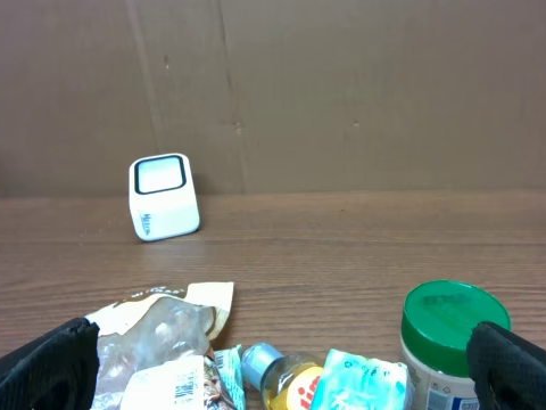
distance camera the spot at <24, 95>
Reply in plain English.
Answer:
The spot at <24, 95> lies at roughly 0.664 metres from the camera.
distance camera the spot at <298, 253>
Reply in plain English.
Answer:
The spot at <298, 253> lies at roughly 0.471 metres from the camera.
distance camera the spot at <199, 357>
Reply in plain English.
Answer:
The spot at <199, 357> lies at roughly 0.256 metres from the camera.
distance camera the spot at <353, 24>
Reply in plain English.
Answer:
The spot at <353, 24> lies at roughly 0.517 metres from the camera.
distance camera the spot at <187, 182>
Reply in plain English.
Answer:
The spot at <187, 182> lies at roughly 0.544 metres from the camera.
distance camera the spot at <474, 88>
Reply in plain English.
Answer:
The spot at <474, 88> lies at roughly 0.522 metres from the camera.
